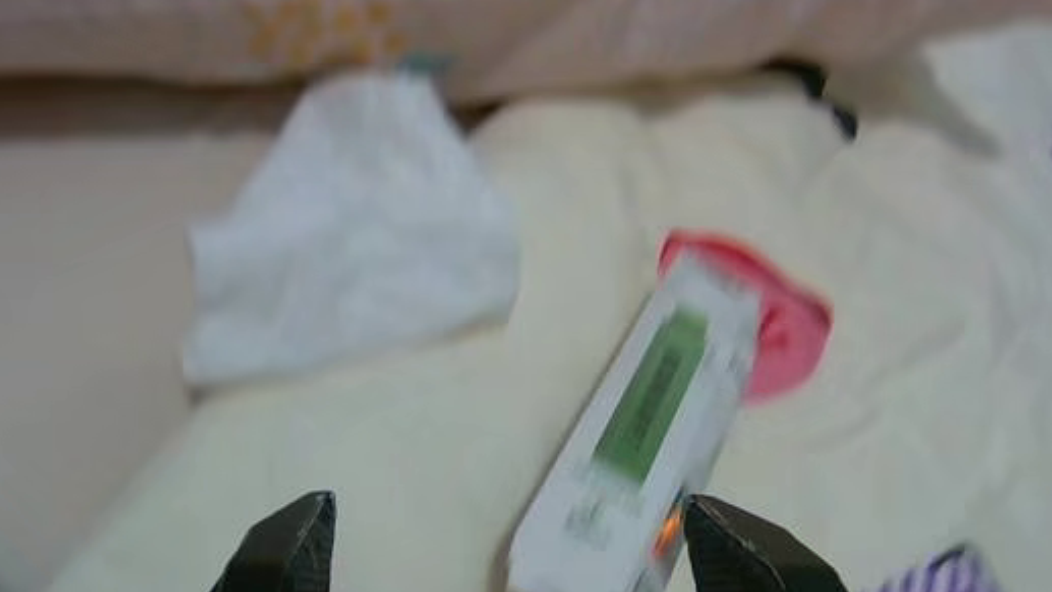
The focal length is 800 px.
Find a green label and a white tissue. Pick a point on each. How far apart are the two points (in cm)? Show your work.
Green label: at (639, 422), depth ≈ 23.1 cm
White tissue: at (369, 239), depth ≈ 23.6 cm
Gap across the image ≈ 9.5 cm
Depth gap = 23.6 - 23.1 = 0.5 cm
Total distance = √(gap across the image² + depth gap²) = √(9.5² + 0.5²) = 9.5 cm
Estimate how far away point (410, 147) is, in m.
0.263
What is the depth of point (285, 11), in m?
0.268
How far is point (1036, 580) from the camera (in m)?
0.276
